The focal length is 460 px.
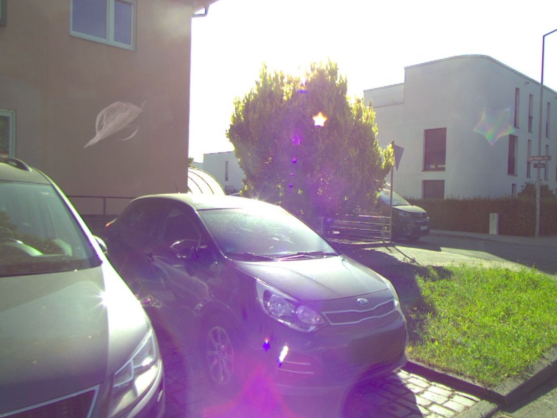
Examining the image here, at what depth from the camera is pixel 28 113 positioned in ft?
33.2

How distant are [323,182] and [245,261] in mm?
9160

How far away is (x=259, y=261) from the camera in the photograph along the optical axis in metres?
3.83

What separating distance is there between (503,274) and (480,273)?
0.58 m

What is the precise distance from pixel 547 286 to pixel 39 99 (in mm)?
10734

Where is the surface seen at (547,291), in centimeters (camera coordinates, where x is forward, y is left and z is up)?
(684, -404, -119)

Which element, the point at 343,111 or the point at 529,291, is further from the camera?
the point at 343,111

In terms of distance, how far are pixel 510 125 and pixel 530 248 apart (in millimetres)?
15090

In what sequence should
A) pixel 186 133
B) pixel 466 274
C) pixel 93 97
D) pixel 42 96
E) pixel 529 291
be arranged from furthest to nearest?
pixel 186 133 > pixel 93 97 > pixel 42 96 > pixel 466 274 > pixel 529 291

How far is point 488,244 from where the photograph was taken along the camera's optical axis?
1553 centimetres

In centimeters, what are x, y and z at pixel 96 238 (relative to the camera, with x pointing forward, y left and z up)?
(320, 126, -20)

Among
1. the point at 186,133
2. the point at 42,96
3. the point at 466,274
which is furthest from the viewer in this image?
the point at 186,133

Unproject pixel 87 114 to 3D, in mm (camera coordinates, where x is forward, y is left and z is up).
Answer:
(11353, 4694, 2225)

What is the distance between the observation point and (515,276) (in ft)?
26.8

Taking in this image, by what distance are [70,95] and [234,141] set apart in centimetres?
397

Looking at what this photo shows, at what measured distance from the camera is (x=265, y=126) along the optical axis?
11.6 meters

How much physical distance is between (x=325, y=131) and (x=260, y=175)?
1.94 meters

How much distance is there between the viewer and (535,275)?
28.1 ft

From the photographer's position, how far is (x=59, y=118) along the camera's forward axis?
10537 mm

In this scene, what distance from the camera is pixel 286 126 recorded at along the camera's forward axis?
11.5m

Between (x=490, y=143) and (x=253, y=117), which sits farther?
(x=490, y=143)

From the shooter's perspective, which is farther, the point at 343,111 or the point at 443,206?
the point at 443,206

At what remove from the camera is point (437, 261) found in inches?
394
